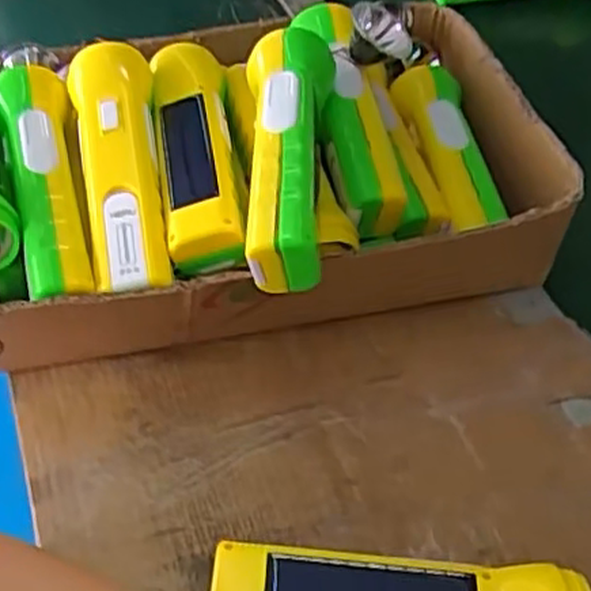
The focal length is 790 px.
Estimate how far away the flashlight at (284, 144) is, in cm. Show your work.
Edge pixels: (291, 27), (288, 293)
Actual span: about 14.7 cm
Span in pixels = sqrt((291 - 288)^2 + (293 - 27)^2) = 266 px
Distance = focal length * actual span / span in pixels = 790 * 14.7 / 266 = 43.7 cm
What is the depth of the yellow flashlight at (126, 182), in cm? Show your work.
Edge pixels: (104, 41), (131, 290)
Actual span: about 14.6 cm
Span in pixels = sqrt((131 - 104)^2 + (290 - 41)^2) = 250 px
Distance = focal length * actual span / span in pixels = 790 * 14.6 / 250 = 46.1 cm
